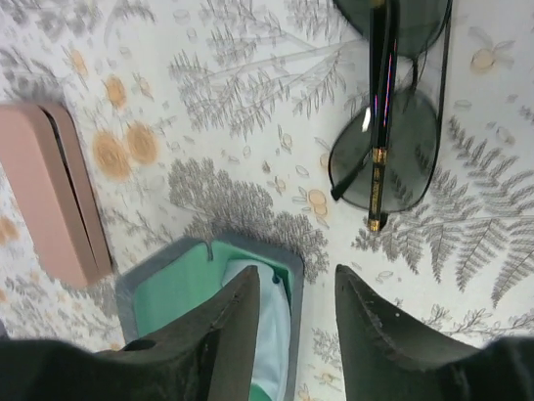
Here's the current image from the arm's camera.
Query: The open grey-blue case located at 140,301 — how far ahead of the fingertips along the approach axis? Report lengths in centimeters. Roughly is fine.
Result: Around 3 cm to go.
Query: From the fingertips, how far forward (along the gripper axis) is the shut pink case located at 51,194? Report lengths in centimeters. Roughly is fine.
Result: 14 cm from the fingertips.
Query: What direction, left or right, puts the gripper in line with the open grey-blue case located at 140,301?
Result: I'd say left.
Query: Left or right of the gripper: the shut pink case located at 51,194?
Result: It's left for the shut pink case located at 51,194.
